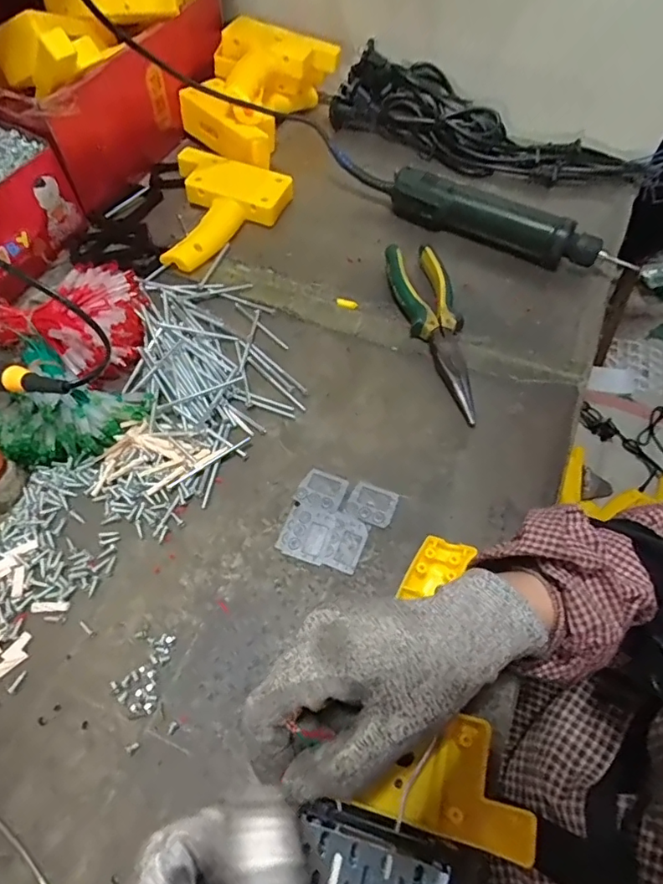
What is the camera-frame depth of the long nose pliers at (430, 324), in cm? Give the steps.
Edges: (396, 245), (469, 426)
Physical span across the view ≈ 17.4 cm
Apparent span = √((469 − 396)² + (426 − 245)²) = 195 px
Focal length ≈ 510 px
Depth = focal length × physical span ÷ apparent span = 510 × 17.4 ÷ 195 = 45.5 cm
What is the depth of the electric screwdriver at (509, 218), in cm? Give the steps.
Edges: (391, 188), (630, 267)
Physical span across the view ≈ 25.2 cm
Apparent span = √((630 − 391)² + (267 − 188)²) = 252 px
Depth = focal length × physical span ÷ apparent span = 510 × 25.2 ÷ 252 = 51.0 cm
